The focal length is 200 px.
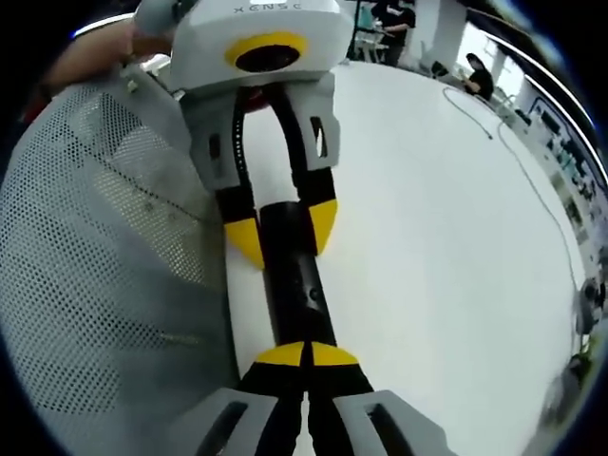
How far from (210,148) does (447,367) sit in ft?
0.797

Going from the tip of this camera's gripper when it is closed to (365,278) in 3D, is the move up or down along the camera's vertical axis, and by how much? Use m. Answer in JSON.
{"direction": "up", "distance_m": 0.028}

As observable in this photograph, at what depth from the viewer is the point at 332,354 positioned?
87 millimetres

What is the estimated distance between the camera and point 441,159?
230mm

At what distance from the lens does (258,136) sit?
238 mm

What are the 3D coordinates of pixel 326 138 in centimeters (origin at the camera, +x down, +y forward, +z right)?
(-6.4, 10.8, 1.3)

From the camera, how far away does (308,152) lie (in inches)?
4.33

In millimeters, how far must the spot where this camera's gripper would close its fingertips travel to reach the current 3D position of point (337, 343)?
23

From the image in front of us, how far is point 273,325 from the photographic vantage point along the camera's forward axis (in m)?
0.140

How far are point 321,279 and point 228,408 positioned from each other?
0.397 ft

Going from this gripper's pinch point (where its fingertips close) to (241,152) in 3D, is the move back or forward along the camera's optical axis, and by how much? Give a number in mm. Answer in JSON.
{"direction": "back", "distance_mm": 21}

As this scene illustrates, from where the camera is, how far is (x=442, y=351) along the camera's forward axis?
4.97 inches

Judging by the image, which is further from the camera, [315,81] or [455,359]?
[455,359]

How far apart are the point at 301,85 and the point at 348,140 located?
6.58 inches

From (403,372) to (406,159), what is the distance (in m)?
0.243

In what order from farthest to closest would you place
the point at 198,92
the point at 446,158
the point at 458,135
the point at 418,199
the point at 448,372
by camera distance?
the point at 458,135
the point at 446,158
the point at 418,199
the point at 448,372
the point at 198,92

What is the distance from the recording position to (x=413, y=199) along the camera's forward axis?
19.4 centimetres

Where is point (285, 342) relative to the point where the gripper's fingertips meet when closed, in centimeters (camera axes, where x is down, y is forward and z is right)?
(1.2, 0.0, -2.4)

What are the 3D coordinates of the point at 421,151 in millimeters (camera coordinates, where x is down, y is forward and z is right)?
(-137, 234, 170)

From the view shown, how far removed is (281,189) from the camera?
195 millimetres

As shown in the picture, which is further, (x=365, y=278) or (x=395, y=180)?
(x=395, y=180)

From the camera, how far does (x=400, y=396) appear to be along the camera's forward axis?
0.113 meters

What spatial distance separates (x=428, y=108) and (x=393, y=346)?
1.607ft

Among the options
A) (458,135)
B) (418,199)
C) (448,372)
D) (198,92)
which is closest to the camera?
(198,92)

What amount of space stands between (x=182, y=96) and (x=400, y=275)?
202 mm

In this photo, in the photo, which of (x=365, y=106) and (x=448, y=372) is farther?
(x=365, y=106)

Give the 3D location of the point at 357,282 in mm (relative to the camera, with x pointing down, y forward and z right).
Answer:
(30, 156, 43)
